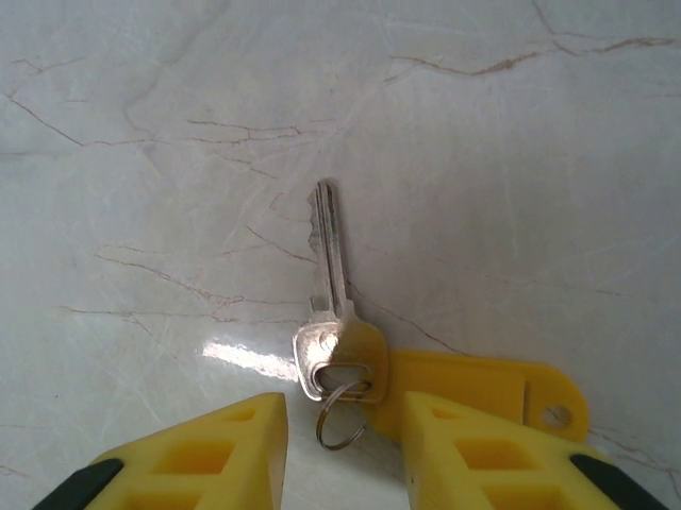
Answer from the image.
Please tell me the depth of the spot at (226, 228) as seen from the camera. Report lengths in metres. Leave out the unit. 0.107
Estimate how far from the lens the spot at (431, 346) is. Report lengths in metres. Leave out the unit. 0.095
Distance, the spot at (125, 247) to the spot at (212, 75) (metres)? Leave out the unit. 0.052
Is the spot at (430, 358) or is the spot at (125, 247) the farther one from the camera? spot at (125, 247)
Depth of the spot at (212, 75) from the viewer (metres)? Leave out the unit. 0.103
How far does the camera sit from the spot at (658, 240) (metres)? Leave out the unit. 0.080
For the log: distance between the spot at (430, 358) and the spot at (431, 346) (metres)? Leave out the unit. 0.003
